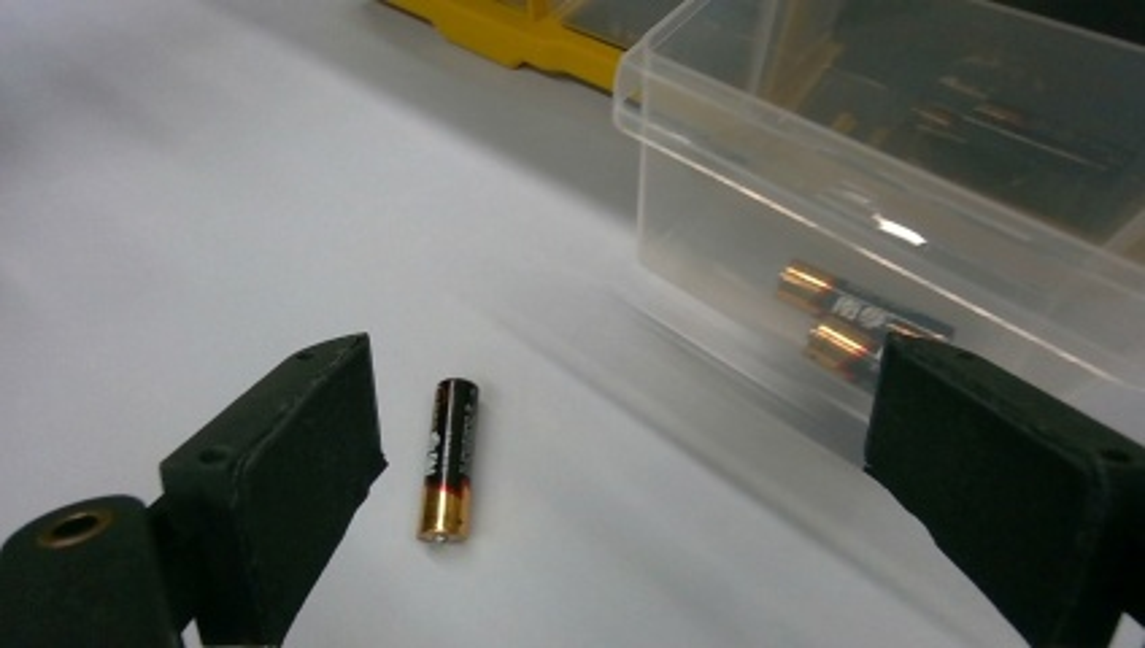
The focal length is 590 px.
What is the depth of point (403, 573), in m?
0.169
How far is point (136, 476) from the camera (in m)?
0.189
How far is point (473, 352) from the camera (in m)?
0.209
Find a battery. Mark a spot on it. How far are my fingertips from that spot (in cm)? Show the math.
Where the fingertips would meet: at (617, 368), depth ~ 11.2 cm
Battery: at (444, 527), depth ~ 16.8 cm
Forward = object depth - fingertip depth = 16.8 - 11.2 = 5.6 cm
Right of the fingertips ~ -4.5 cm
Down from the fingertips ~ 5.0 cm
Distance = sqrt(forward**2 + right**2 + down**2) = sqrt(5.6**2 + (-4.5)**2 + 5.0**2) = 8.8 cm
